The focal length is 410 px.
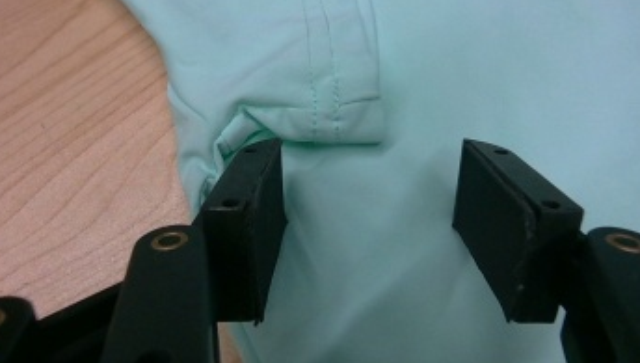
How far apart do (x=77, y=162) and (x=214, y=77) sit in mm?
50

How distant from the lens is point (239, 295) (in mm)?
78

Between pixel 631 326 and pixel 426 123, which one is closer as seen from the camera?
pixel 631 326

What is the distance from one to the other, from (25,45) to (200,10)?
0.06m

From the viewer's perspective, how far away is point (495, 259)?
0.260 ft

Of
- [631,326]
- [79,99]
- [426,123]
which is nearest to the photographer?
[631,326]

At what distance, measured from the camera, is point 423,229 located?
9.0 cm

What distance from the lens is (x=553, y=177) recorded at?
9.5cm

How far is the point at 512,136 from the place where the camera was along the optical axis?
9.8 cm

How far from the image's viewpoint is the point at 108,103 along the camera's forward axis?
125 mm

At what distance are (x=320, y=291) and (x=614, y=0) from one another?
0.13 meters

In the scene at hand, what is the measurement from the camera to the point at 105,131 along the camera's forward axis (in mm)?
122

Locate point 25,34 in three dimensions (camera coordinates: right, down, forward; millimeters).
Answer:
(-97, -49, 136)

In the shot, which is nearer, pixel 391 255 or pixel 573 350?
pixel 573 350

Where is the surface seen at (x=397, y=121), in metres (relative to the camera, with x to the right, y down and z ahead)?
(0.019, -0.015, 0.100)

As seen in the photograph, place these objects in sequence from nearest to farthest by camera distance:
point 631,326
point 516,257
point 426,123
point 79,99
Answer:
point 631,326
point 516,257
point 426,123
point 79,99

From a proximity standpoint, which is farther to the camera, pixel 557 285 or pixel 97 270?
pixel 97 270

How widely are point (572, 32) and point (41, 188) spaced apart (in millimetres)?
160

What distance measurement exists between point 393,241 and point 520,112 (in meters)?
0.05

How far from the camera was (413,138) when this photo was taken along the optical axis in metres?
0.10

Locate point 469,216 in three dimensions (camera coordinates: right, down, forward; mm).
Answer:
(33, 8, 88)

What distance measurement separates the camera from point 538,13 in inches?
4.66

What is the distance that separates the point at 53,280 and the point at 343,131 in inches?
3.34
